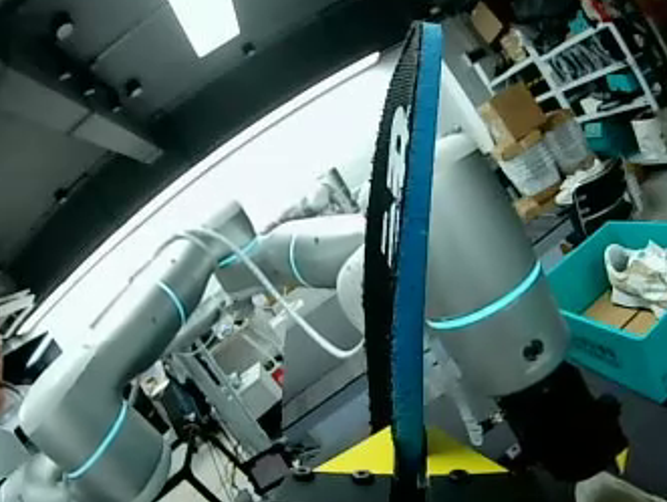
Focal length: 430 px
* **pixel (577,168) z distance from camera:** 2.6m
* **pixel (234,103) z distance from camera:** 4.7m
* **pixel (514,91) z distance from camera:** 2.6m
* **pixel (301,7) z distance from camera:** 4.2m
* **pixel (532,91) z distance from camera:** 4.1m
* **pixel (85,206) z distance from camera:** 4.7m
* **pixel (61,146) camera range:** 3.7m
